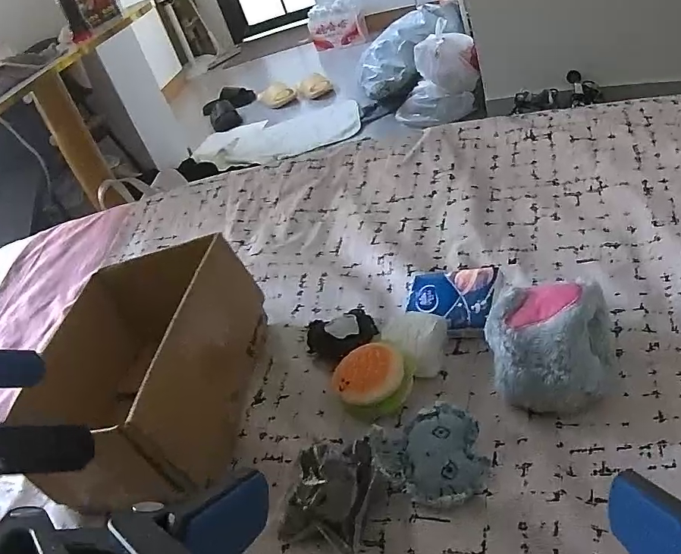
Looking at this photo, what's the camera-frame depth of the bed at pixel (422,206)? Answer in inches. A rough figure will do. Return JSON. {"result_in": 23}
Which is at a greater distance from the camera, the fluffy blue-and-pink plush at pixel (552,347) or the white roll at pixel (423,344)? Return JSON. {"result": "white roll"}
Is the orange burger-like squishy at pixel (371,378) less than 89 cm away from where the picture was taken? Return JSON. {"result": true}
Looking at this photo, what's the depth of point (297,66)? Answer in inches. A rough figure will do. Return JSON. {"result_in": 102}
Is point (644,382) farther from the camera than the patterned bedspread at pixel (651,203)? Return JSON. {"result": false}
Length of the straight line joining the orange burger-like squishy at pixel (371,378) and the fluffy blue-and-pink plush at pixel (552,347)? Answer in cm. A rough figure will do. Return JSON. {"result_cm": 12}
